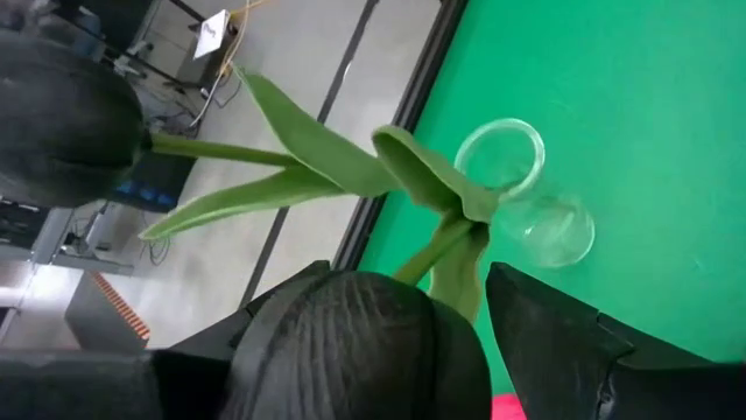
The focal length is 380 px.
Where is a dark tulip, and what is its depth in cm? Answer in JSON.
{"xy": [74, 133], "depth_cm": 7.6}
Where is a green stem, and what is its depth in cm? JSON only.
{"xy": [169, 145], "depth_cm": 10.1}
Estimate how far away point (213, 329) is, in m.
0.065
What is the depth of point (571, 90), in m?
0.323
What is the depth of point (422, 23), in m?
1.655
